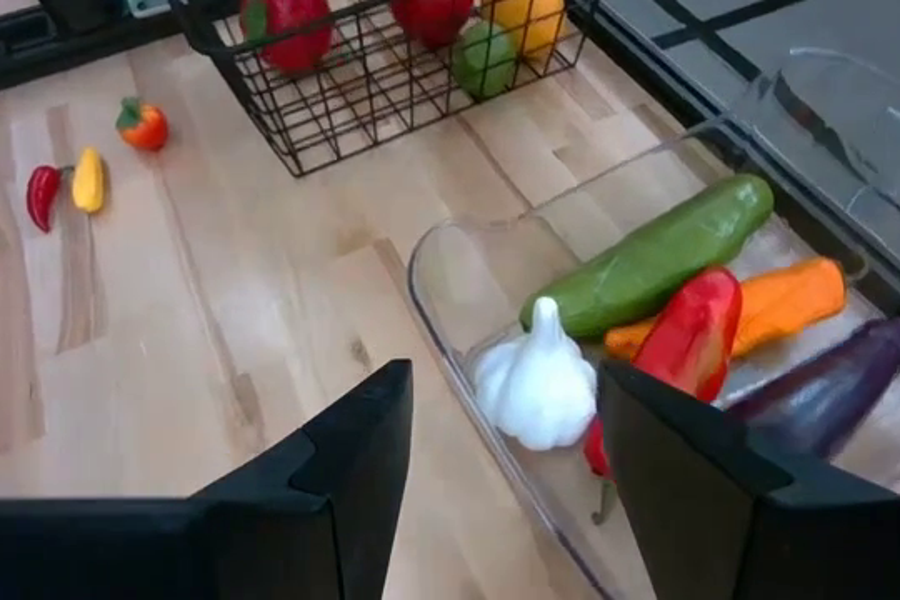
Tell me the x, y and z of the cucumber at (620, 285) as seen from the camera, in centimeters, with x right, y down, z forward.
[7.9, -0.4, 27.9]
